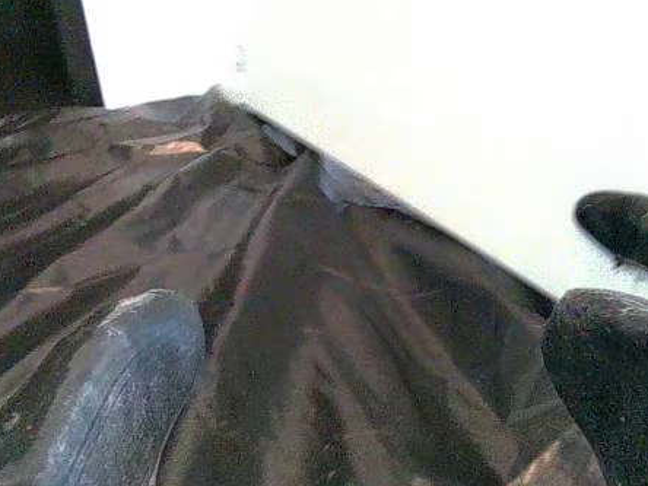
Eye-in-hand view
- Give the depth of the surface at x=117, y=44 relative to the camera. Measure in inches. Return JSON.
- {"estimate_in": 24.9}
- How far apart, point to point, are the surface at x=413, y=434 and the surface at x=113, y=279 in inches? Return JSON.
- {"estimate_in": 7.7}
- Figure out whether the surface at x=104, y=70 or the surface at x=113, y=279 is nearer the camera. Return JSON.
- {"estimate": "surface at x=113, y=279"}
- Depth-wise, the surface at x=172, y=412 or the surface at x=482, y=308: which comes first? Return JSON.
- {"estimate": "surface at x=172, y=412"}
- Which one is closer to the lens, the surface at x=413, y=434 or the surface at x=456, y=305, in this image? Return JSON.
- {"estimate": "surface at x=413, y=434"}
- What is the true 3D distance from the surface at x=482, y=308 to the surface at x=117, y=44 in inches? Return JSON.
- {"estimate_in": 19.3}
